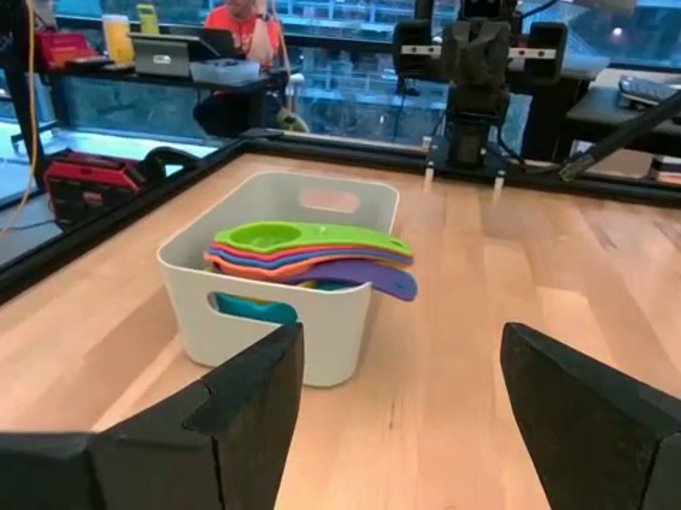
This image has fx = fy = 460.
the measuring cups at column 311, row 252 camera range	29.7 cm
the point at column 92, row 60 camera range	207.1 cm
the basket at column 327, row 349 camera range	28.7 cm
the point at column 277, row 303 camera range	27.5 cm
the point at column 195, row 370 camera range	31.2 cm
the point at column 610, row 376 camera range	7.5 cm
